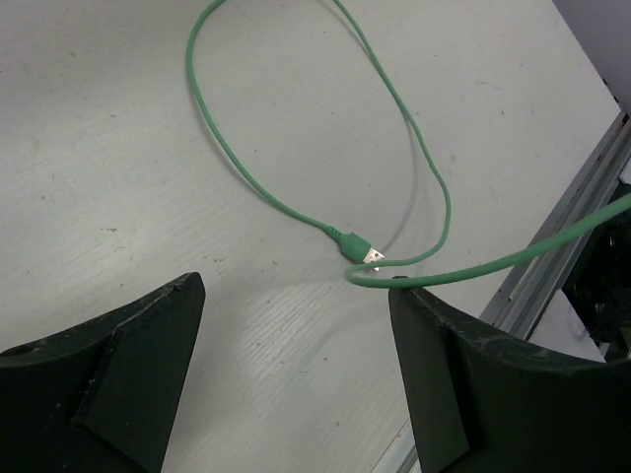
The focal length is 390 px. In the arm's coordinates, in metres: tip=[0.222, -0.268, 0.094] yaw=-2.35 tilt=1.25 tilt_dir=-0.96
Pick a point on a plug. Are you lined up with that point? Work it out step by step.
Plug: at (364, 249)
Where the gripper would land, going straight down: (234, 309)
Error right in the picture ≈ 0.084 m
Error up in the picture ≈ 0.044 m
Picture right, in the arm's axes = (cos(yaw), sin(yaw)) = (cos(-2.35), sin(-2.35)) = (-0.703, -0.711)
Picture up, in the arm's axes = (-sin(yaw), cos(yaw)) = (0.711, -0.703)
Move = error right · picture right + error up · picture up = 0.084 · (-0.703, -0.711) + 0.044 · (0.711, -0.703) = (-0.028, -0.091) m
Goal = tip + move = (0.222, -0.268) + (-0.028, -0.091) = (0.194, -0.359) m
Distance to move = √((-0.028)² + (-0.091)²) = 0.095 m
Lined up (within 0.02 m)? 0.095 ≥ 0.02, so no
